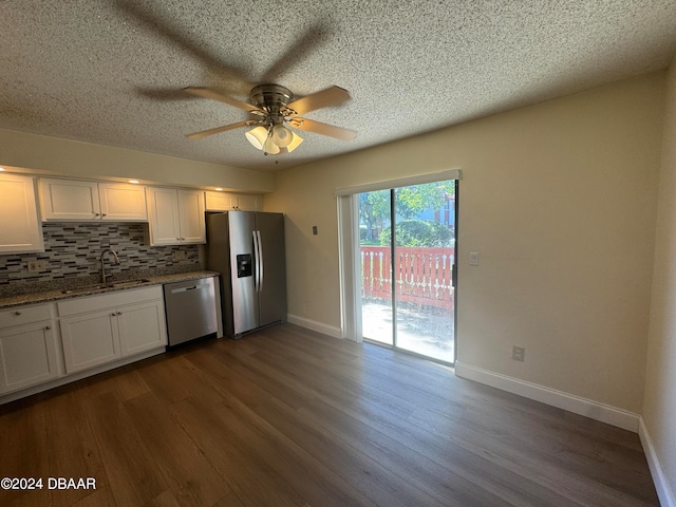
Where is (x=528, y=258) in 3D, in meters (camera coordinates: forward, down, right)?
(2.12, 0.04, 1.48)

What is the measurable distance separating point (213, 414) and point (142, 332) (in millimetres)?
1521

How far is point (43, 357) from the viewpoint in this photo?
241cm

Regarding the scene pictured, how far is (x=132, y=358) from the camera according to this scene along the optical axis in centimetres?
301

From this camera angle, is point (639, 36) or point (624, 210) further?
point (624, 210)

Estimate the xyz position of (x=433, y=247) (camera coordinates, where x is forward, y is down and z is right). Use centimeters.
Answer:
(283, -6, 99)

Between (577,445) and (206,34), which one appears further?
(577,445)

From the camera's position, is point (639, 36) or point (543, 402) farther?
point (543, 402)

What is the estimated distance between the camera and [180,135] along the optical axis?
2.51m

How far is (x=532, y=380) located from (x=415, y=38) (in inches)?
98.6

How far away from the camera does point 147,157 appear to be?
116 inches

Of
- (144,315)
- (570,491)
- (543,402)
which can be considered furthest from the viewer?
(144,315)

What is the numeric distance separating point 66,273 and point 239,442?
268 cm

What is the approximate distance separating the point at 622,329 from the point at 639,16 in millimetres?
1751

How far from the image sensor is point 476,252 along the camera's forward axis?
7.79 feet

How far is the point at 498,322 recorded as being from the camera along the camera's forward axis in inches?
90.5

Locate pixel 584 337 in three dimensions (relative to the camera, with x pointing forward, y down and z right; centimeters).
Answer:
(194, 60, 175)

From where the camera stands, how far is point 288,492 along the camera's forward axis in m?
1.47

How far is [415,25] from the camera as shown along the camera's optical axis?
47.9 inches

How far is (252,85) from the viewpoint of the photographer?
1.67 meters

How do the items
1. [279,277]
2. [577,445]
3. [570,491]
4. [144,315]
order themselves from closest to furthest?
[570,491]
[577,445]
[144,315]
[279,277]

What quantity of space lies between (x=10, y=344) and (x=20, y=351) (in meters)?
0.09

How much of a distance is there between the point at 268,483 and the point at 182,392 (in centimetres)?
132
